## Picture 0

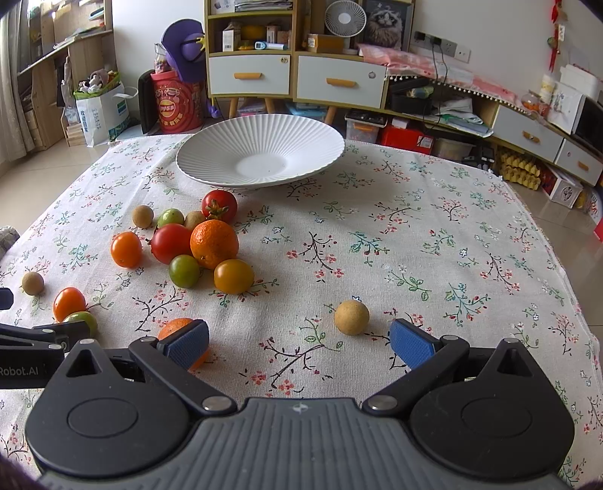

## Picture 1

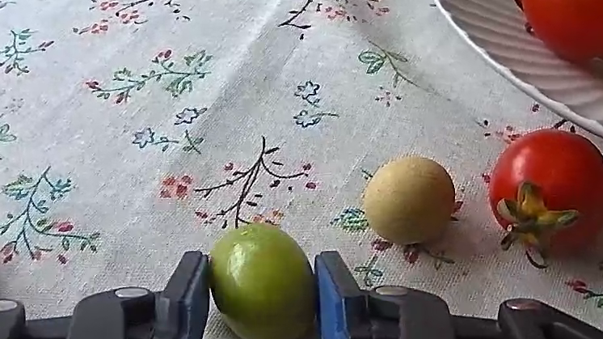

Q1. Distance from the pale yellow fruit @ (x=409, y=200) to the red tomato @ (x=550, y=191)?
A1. Approx. 3.9 cm

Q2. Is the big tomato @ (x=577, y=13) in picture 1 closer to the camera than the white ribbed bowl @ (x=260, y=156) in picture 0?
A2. Yes

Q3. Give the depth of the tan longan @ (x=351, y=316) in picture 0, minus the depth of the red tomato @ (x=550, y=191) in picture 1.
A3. 4.6 cm

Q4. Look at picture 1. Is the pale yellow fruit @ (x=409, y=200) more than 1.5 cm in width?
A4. Yes

